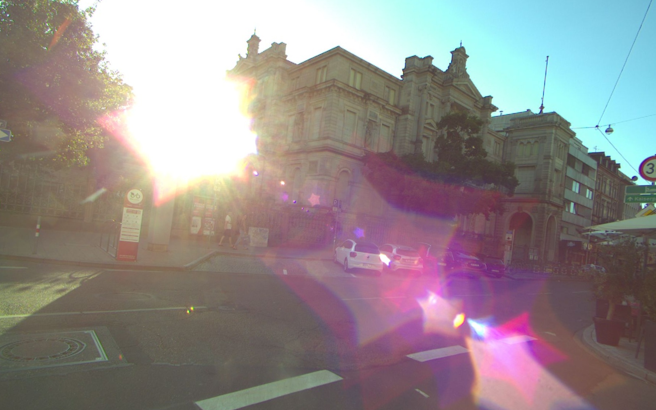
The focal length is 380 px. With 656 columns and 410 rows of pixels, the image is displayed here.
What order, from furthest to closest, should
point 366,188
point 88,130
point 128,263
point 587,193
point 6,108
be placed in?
point 587,193 > point 366,188 > point 88,130 > point 6,108 > point 128,263

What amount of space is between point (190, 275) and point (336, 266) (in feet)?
31.2

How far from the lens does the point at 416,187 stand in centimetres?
2979

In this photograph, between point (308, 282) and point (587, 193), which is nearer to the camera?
point (308, 282)

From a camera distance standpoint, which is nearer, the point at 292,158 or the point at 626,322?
the point at 626,322

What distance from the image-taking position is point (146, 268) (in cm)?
1045

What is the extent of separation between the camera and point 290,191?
35.9 metres

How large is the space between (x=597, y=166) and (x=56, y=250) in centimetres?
6907

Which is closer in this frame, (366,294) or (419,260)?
(366,294)

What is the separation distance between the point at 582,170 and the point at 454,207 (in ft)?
129

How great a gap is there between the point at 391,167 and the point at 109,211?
21.8 meters

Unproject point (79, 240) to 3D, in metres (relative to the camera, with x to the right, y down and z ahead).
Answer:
(-9.23, 1.27, 13.74)

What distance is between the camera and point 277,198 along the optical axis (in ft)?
122

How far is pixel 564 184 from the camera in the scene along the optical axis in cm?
5043

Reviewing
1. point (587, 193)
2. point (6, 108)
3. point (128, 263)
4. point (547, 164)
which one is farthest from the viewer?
point (587, 193)

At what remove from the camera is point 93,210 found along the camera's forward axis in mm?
16178

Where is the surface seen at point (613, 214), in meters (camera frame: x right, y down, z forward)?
(49.08, 1.66, 66.12)

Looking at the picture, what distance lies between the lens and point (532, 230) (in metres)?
52.6

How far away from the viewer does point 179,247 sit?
1597 cm

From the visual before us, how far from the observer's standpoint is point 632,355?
730 centimetres

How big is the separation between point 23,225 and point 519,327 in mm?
17580

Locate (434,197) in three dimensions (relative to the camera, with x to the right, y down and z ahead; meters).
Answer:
(7.55, -0.50, 26.99)

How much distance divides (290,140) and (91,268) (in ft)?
94.5
